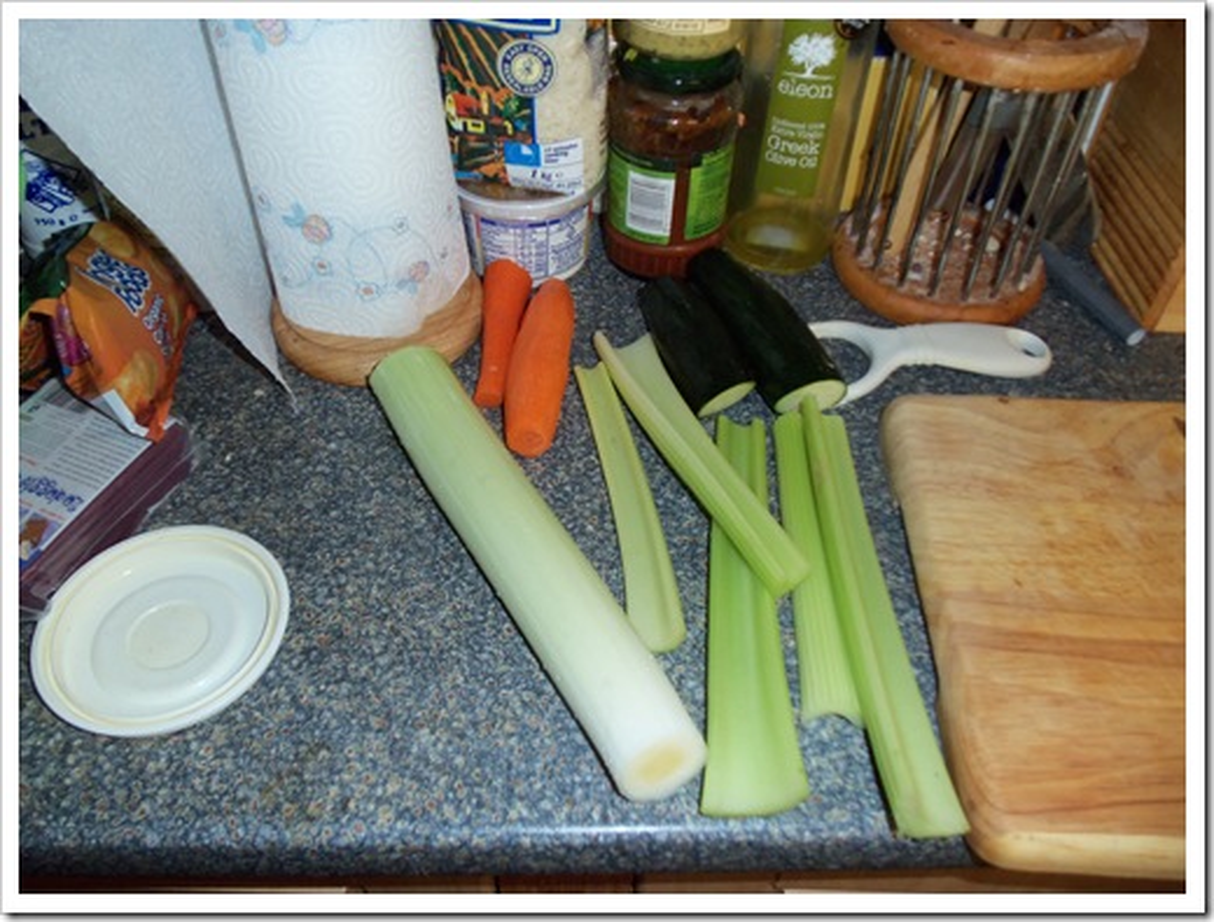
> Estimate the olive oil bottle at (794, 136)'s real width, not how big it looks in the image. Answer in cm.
Approximately 6.2 centimetres.
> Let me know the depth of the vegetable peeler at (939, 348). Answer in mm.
Approximately 604 millimetres.
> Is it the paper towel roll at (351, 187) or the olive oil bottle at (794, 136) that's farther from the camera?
The olive oil bottle.
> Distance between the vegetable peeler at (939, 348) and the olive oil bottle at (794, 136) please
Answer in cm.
Approximately 14.4 centimetres.
